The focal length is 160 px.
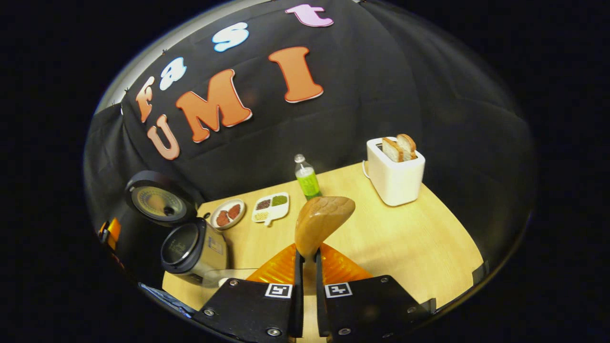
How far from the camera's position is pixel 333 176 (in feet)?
2.092

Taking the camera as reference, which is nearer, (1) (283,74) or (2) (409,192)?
(2) (409,192)

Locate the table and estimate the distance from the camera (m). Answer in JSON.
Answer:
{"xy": [405, 238], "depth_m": 0.277}

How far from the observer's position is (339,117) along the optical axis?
59.6cm

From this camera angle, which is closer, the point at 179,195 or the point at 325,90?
the point at 179,195

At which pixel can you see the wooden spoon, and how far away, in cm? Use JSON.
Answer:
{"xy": [324, 219], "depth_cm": 9.1}

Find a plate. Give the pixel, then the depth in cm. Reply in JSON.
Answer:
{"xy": [228, 214], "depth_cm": 59.8}

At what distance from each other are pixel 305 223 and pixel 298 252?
0.042m

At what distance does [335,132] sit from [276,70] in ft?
1.320

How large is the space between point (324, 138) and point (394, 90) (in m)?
0.436

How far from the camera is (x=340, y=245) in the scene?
33.7 cm

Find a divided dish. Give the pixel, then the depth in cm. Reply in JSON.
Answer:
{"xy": [270, 206], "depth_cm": 56.2}

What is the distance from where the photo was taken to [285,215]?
506 millimetres

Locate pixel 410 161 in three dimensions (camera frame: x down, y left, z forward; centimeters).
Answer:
(-3.5, -24.1, 29.3)

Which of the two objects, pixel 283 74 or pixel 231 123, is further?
pixel 231 123

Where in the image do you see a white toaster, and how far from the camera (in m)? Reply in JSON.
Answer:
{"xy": [394, 174], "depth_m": 0.315}

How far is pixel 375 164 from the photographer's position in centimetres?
41.7

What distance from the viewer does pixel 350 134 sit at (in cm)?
63.6

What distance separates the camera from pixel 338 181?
0.590 m

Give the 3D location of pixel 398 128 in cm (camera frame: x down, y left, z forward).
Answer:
(-25.4, -44.9, 61.0)

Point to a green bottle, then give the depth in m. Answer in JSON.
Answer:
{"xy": [308, 179], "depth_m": 0.453}

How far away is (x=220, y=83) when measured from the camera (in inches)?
18.53

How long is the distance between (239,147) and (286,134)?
234 mm
